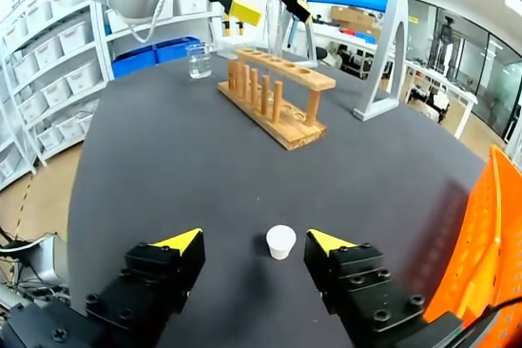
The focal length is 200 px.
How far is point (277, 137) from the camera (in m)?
0.26
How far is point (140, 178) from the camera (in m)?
0.22
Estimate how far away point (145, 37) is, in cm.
169.3
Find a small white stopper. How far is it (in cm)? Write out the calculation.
Pixel: (280, 242)
Endpoints: (266, 242), (295, 242)
Size in the image = 295 - 266 = 29 px
Actual size ≈ 2.1 cm
Distance = focal length · actual size / size in the image = 200 · 2.1 / 29 = 14.5 cm
